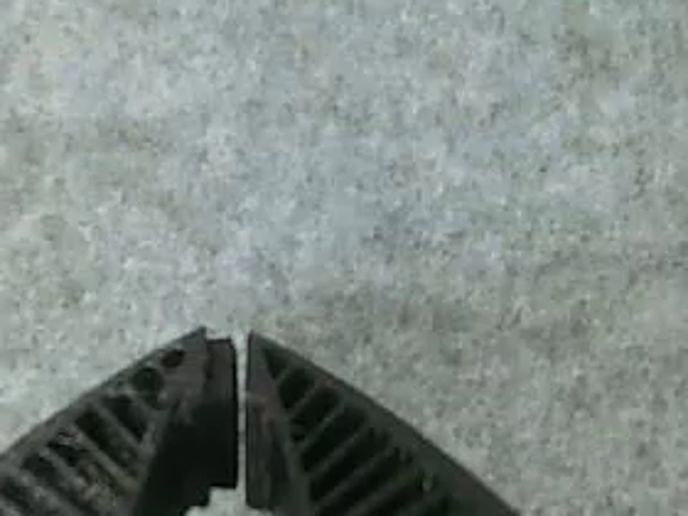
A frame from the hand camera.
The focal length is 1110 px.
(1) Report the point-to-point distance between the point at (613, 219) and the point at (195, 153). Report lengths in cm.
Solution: 5.2 cm
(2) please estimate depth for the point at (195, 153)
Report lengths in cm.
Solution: 13.6 cm
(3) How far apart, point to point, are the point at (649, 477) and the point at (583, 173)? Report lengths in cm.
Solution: 3.8 cm
